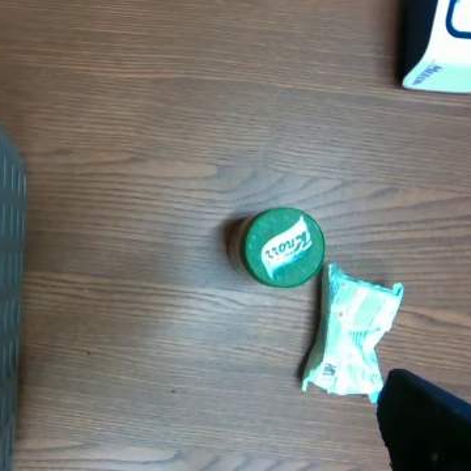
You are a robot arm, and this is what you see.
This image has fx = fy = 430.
Moving forward 0.09 m, would the gripper's fingertips go farther than the green-lidded jar at [276, 244]? Reply YES or NO.
Answer: NO
Which side of the green-lidded jar at [276, 244] are the gripper jaws on in the image, right or left?
Answer: Left
